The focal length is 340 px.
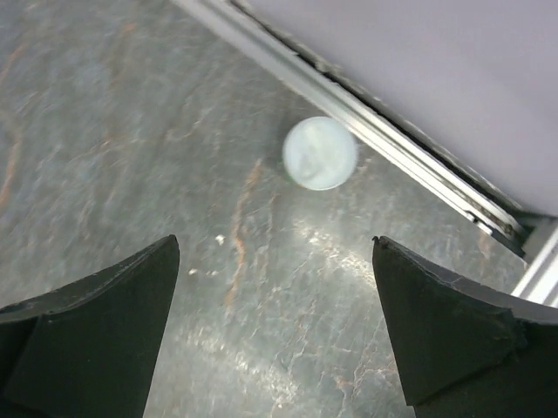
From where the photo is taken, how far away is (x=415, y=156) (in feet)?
1.45

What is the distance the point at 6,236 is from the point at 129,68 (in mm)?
225

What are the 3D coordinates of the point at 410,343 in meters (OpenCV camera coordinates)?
(0.042, 0.043, 0.109)

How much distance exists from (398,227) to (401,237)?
0.01 metres

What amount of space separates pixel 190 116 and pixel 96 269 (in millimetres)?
198

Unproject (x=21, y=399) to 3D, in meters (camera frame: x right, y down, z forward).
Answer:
(-0.048, 0.035, 0.062)

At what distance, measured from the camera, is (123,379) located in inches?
3.78

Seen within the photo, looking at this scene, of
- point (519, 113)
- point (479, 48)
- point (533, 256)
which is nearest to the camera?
point (479, 48)

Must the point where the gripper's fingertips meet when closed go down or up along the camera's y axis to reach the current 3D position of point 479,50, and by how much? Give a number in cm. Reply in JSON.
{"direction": "up", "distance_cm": 12.6}

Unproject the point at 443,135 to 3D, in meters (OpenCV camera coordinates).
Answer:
(0.190, -0.086, 0.391)

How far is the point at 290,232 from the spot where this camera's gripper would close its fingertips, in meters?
0.23

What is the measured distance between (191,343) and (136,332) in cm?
30.3

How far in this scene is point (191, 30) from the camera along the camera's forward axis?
1.213ft

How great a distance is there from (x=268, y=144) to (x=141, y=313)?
0.959 feet

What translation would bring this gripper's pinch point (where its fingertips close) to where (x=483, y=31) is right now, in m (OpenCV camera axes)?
(0.133, -0.131, 0.066)

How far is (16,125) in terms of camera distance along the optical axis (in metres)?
0.36

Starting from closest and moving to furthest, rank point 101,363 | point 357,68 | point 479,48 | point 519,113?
point 101,363
point 479,48
point 519,113
point 357,68

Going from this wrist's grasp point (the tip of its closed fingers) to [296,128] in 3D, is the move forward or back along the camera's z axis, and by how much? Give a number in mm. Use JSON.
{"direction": "forward", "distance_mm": 161}

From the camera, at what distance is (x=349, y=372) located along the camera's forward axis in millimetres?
393

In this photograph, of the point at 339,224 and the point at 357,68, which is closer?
the point at 357,68

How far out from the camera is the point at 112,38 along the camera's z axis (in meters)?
0.36

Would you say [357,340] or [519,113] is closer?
[519,113]

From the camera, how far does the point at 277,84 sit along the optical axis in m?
0.38

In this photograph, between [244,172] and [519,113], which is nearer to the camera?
[519,113]

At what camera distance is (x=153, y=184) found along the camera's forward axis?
1.221ft

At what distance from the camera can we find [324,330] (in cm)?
39.0

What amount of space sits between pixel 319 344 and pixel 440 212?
20.8 cm
